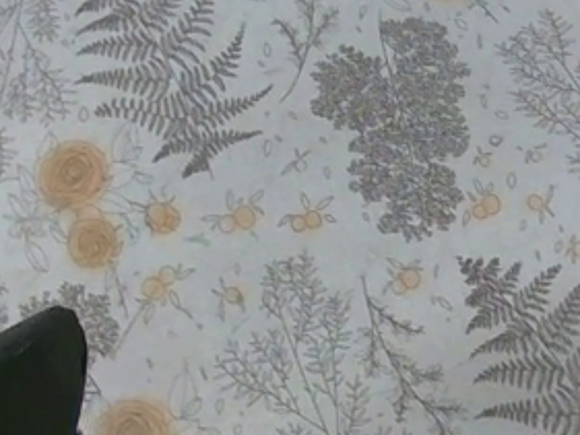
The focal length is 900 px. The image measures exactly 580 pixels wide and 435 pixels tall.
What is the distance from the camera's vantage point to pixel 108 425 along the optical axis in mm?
459

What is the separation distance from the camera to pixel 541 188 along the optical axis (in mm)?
478

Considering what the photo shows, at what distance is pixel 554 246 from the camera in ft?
1.54

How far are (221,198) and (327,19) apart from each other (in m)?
0.12

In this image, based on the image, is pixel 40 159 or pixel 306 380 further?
pixel 40 159

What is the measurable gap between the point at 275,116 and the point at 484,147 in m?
0.12

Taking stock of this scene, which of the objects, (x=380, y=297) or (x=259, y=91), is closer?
(x=380, y=297)

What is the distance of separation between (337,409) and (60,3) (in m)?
0.28

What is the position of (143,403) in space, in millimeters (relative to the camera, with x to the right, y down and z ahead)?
(-74, 95, 461)

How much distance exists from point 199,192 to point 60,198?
7.6cm

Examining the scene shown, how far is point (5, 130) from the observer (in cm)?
50.8

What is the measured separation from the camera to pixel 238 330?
468 mm

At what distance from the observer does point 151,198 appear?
49.1cm

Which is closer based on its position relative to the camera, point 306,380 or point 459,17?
point 306,380

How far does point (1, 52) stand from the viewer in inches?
20.56

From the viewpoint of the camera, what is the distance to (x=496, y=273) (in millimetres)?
467

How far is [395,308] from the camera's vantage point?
0.47 meters

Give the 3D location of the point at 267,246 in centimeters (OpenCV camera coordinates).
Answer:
(-1.1, 1.5, 47.9)

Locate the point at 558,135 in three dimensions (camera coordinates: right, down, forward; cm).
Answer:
(14.9, -4.6, 48.5)

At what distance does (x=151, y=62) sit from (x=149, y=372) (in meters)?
0.17

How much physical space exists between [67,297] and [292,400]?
5.16 inches
